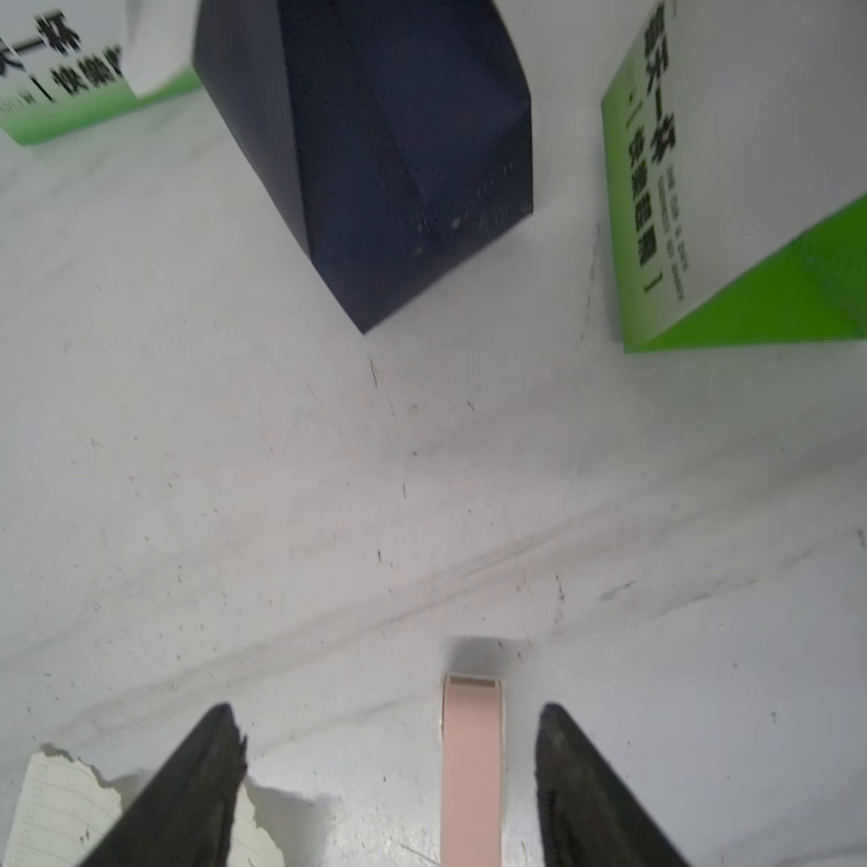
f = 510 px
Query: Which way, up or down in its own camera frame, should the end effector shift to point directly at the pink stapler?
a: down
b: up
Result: a
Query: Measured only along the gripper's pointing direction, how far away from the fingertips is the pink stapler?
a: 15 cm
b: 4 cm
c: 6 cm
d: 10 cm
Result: c
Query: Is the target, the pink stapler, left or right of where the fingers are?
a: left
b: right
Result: b
